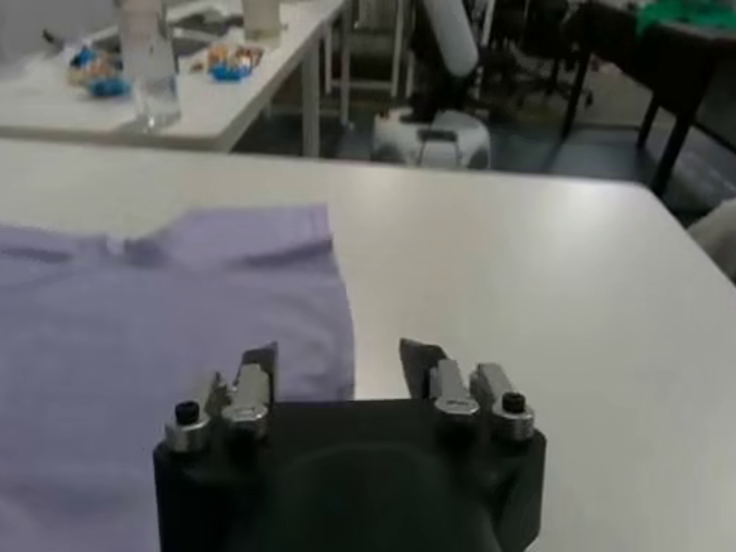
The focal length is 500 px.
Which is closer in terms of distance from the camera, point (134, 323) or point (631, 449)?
point (631, 449)

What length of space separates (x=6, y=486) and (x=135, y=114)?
677mm

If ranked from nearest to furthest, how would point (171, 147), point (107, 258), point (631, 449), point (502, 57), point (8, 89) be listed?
1. point (631, 449)
2. point (107, 258)
3. point (171, 147)
4. point (8, 89)
5. point (502, 57)

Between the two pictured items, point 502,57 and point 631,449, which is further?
point 502,57

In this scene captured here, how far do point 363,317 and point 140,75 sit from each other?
555 millimetres

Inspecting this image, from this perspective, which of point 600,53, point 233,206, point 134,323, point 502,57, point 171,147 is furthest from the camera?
point 502,57

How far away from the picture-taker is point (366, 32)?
4.069 m

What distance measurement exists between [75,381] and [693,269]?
566mm

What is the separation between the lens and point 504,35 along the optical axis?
3.477 m

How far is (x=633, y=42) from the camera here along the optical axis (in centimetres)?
221.0

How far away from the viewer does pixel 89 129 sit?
73.9cm

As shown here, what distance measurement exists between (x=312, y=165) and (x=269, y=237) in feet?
0.606

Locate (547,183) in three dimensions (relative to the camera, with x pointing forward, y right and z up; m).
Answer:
(0.651, 0.232, 0.119)

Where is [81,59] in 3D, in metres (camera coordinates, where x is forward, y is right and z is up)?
(0.995, -0.587, 0.444)

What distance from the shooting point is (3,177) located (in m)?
0.597

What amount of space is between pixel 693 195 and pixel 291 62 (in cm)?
217.5

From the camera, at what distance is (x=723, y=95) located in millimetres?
2283

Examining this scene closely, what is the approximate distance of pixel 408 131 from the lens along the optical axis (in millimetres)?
2279

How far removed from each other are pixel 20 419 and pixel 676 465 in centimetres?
42.4

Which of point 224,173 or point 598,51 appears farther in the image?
point 598,51

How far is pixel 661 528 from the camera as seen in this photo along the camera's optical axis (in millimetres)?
283

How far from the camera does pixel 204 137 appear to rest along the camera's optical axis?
2.409ft

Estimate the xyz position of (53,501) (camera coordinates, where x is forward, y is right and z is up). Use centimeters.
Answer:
(26.9, -17.7, -12.6)
